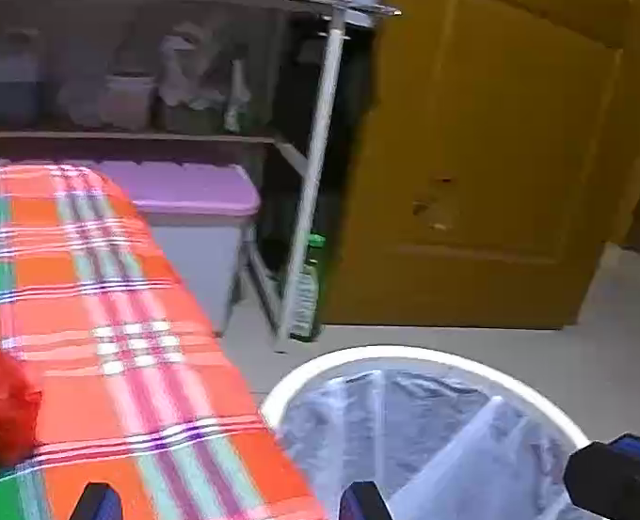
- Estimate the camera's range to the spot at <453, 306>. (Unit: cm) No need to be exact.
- 144 centimetres
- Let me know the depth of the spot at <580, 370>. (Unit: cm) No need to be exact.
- 144 centimetres
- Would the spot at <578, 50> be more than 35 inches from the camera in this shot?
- yes
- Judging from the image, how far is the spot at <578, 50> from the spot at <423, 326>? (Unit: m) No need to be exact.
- 0.80 metres
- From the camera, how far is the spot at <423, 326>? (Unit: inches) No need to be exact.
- 57 inches
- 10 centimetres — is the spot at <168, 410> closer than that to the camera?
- no
